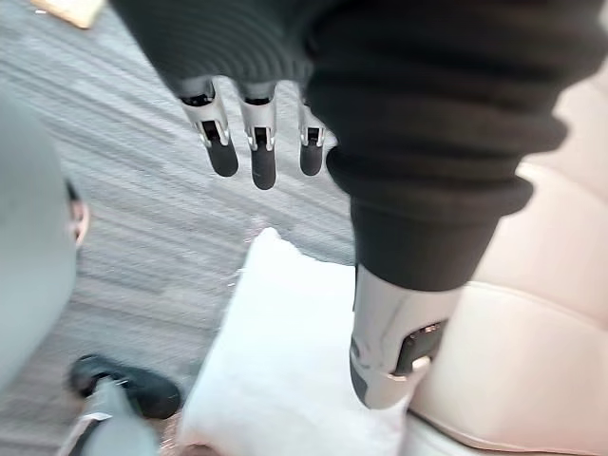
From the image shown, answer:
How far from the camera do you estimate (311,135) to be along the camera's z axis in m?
0.155

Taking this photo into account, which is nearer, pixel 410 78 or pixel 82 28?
pixel 410 78

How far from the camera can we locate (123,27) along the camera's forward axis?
572 mm

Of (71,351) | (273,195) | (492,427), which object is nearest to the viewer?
(492,427)

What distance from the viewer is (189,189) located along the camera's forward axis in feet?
1.915

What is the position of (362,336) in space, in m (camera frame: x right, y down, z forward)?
(0.014, 0.029, 0.082)

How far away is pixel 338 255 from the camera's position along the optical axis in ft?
2.290

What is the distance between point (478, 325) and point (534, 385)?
0.288 feet

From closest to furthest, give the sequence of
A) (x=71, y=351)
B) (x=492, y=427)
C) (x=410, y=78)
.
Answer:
1. (x=410, y=78)
2. (x=492, y=427)
3. (x=71, y=351)

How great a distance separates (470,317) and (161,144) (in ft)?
2.048

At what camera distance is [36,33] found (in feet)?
1.682

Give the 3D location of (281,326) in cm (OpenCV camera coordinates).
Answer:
(-5.0, 14.8, 47.0)

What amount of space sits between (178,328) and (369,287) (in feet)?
1.844

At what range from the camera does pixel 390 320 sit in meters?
0.074

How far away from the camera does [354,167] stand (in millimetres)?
61

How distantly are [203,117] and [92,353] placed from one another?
0.542 metres

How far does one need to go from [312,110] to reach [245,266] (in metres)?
0.561

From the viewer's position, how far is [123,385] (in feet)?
1.586

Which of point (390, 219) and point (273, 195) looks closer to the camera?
point (390, 219)

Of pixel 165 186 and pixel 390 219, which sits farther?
pixel 165 186

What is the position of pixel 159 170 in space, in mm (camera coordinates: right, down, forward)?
(-300, -127, 568)

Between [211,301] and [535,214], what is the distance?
1.845 ft

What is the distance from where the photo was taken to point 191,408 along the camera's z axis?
491 millimetres
